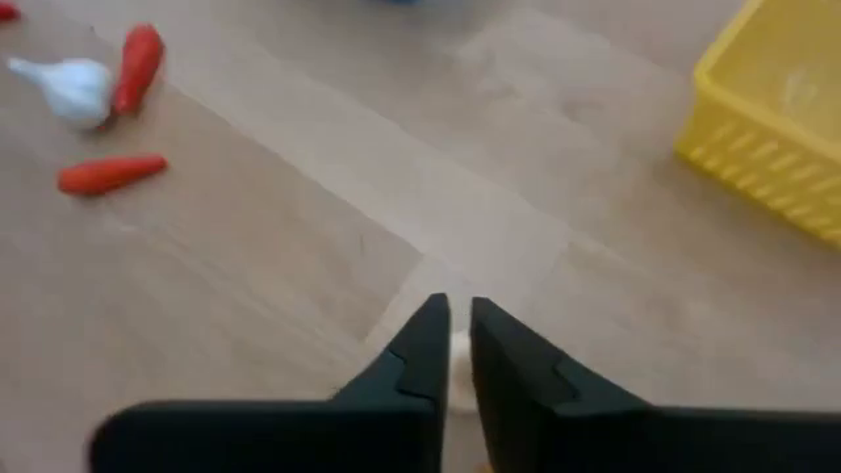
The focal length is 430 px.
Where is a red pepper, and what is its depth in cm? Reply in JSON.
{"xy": [145, 44], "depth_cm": 24.0}
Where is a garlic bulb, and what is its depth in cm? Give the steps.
Pixel: (74, 80)
Endpoints: (60, 115), (61, 62)
Span in pixels = √((61 − 60)² + (115 − 62)²) = 53 px
Physical span ≈ 2.8 cm
Distance from the camera = focal length × physical span / span in pixels = 430 × 2.8 / 53 = 22.7 cm
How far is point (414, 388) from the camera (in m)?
0.061
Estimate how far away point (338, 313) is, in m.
0.190
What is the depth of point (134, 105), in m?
0.235
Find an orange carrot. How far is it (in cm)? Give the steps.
Pixel: (97, 176)
Endpoints: (57, 183), (166, 165)
Span in pixels = √((166 − 57)² + (183 − 165)²) = 110 px
Physical span ≈ 5.4 cm
Distance from the camera = focal length × physical span / span in pixels = 430 × 5.4 / 110 = 21.1 cm
